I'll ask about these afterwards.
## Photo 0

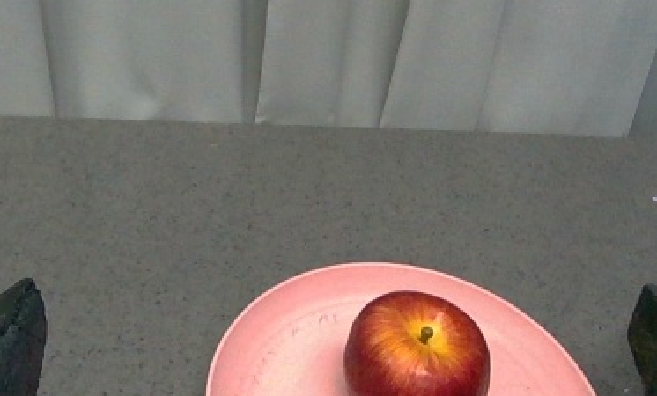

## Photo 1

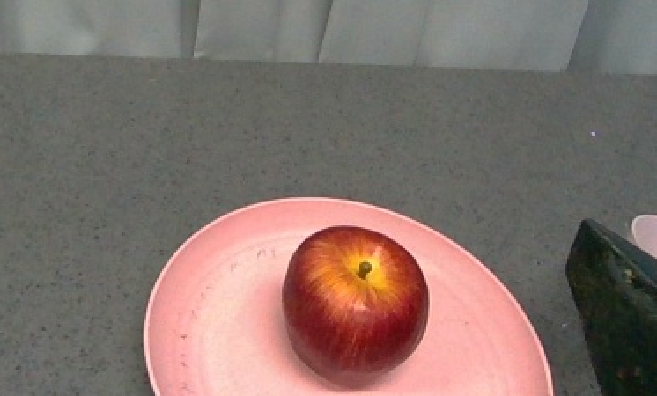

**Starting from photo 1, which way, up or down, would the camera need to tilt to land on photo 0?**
up

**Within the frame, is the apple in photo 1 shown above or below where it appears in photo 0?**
above

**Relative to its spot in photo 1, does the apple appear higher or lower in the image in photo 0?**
lower

